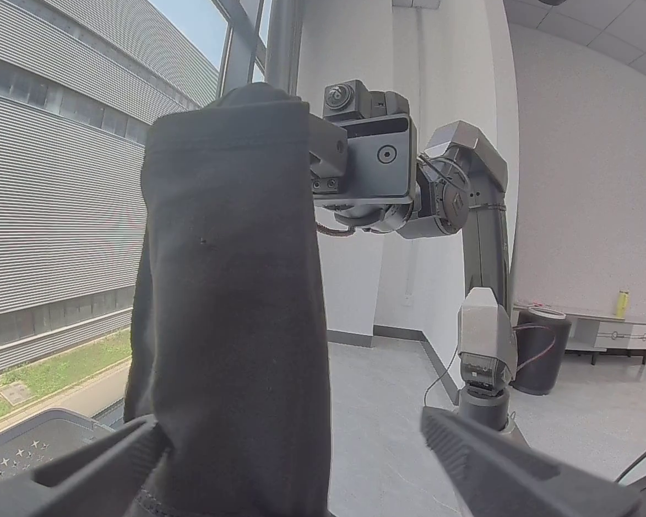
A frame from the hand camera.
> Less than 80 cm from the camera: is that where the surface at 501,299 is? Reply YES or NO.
YES
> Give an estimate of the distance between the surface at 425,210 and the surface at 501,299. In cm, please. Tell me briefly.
Straight line: 21.4 cm.
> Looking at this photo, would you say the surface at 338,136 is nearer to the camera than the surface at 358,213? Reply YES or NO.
YES
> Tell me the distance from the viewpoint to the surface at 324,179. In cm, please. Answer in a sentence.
I'd estimate 18.3 cm.
